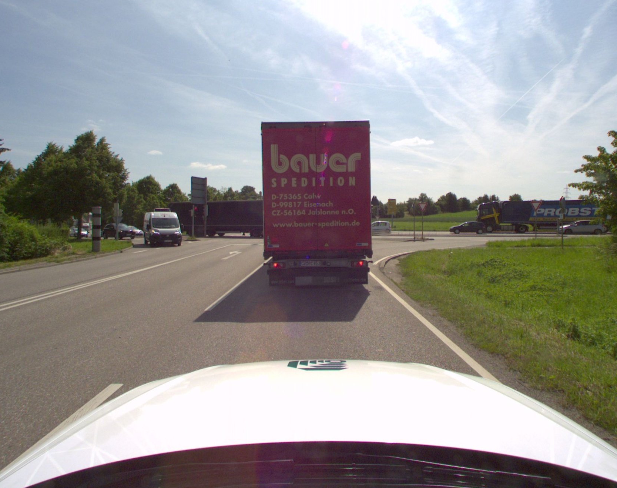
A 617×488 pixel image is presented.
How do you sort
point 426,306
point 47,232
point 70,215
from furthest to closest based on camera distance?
point 70,215 → point 47,232 → point 426,306

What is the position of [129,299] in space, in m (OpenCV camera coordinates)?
(-3.75, 1.12, 7.62)

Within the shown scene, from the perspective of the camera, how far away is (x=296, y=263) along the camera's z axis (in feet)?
35.4

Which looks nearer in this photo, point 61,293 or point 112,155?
point 61,293

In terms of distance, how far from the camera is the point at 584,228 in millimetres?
38835

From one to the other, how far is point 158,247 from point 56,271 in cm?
1209

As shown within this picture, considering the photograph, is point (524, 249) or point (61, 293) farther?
point (524, 249)

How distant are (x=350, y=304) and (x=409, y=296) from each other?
4.82 ft

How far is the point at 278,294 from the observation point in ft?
26.2

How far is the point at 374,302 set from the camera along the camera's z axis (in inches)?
279

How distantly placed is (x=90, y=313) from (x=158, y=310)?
1.10 meters

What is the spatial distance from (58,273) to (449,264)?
13.9 metres

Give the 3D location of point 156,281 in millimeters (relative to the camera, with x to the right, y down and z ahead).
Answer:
(-4159, 982, 9938)

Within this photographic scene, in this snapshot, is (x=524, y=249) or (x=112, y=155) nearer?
(x=524, y=249)

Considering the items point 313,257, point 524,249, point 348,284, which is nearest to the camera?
point 348,284

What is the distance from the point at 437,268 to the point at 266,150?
912 centimetres

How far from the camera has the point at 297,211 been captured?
8.61 m

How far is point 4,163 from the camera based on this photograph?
1924 inches

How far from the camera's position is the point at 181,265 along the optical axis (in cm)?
1359

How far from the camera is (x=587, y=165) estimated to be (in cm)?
1384

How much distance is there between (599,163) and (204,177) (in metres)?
34.1

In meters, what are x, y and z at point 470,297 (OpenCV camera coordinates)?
(3.36, 1.09, 7.51)

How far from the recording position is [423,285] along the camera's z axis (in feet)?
28.3
